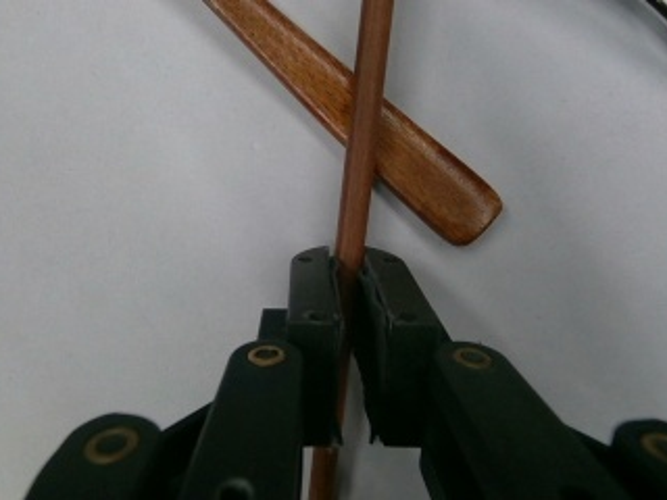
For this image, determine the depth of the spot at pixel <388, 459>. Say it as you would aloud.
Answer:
Four inches.
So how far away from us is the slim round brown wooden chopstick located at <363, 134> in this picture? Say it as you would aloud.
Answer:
Four inches.
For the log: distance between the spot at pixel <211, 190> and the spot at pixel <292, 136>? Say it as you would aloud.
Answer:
One inch.
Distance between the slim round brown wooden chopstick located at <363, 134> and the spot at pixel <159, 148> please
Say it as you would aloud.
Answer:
Two inches.
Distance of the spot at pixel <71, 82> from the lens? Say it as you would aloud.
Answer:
Four inches.
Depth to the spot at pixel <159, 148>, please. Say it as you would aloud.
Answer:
Four inches.
